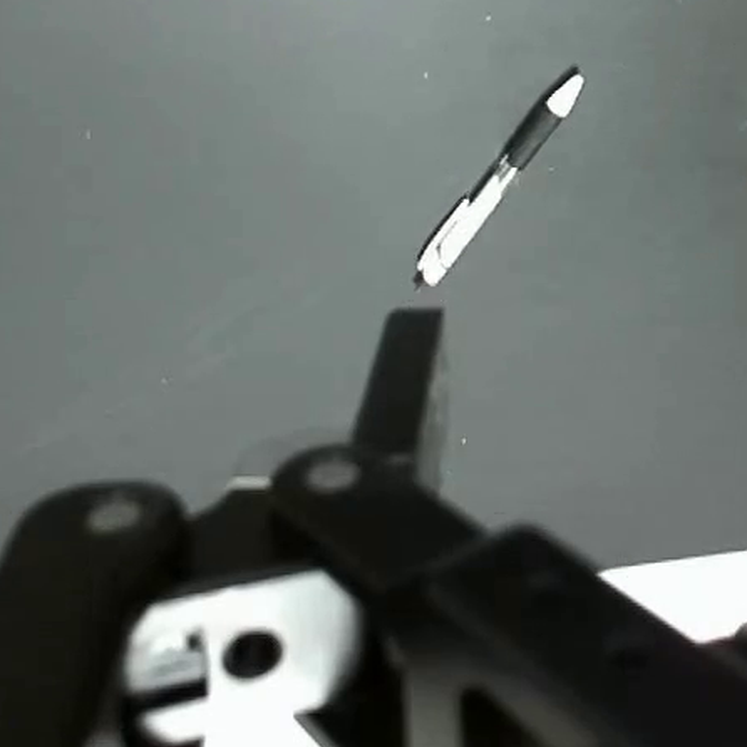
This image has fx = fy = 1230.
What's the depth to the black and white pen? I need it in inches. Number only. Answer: 23.8
